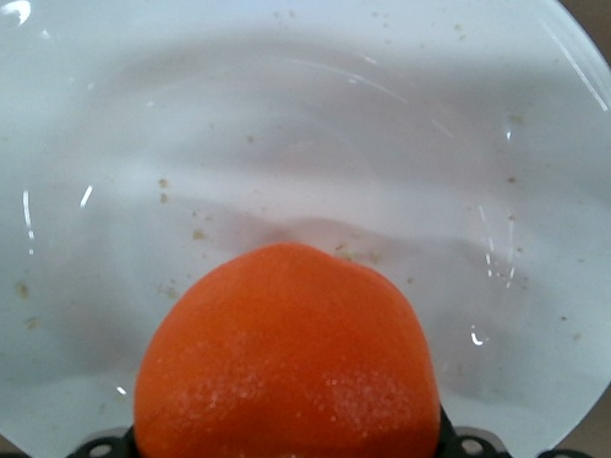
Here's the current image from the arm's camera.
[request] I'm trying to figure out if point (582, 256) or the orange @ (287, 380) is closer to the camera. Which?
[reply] orange @ (287, 380)
